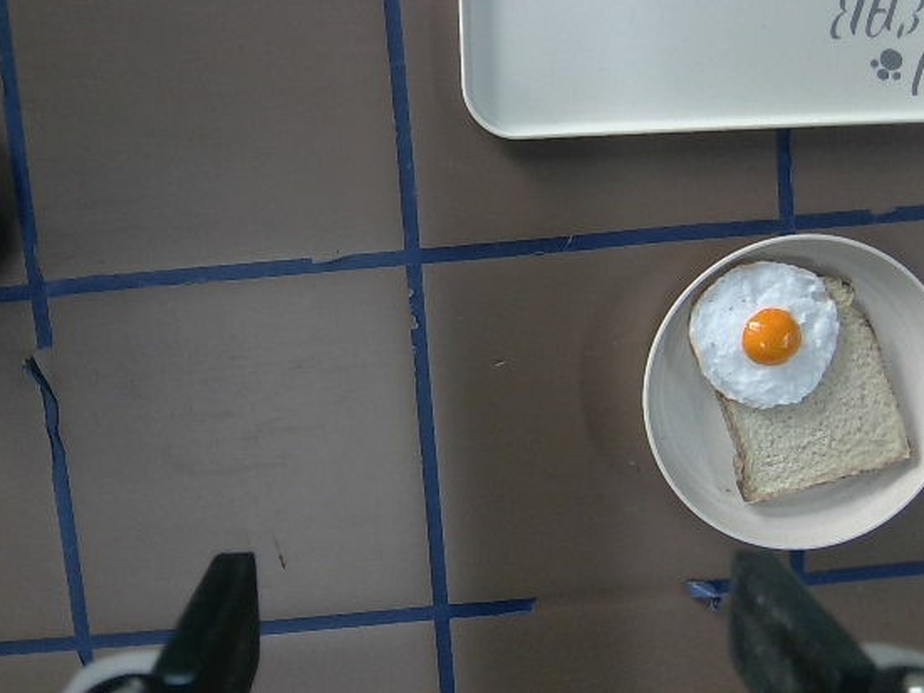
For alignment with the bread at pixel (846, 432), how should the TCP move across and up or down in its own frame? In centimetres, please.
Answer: Move 24.9 centimetres to the right and 6.7 centimetres down.
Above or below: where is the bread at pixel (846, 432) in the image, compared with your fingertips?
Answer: The bread at pixel (846, 432) appears above the fingertips in the image.
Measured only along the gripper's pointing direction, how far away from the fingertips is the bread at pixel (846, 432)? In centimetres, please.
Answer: It's 32.6 centimetres.
